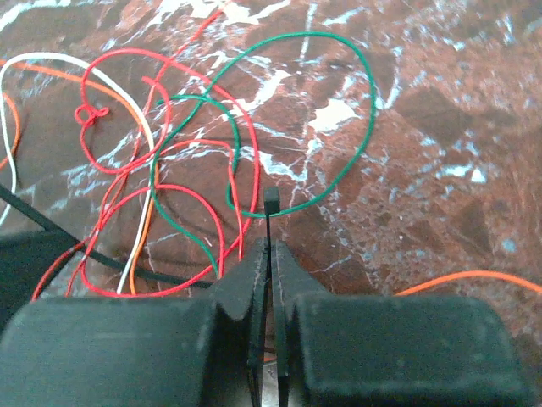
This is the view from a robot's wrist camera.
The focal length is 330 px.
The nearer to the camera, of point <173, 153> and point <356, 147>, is point <356, 147>.
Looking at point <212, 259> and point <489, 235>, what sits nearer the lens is point <489, 235>.
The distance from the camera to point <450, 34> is 6 in.
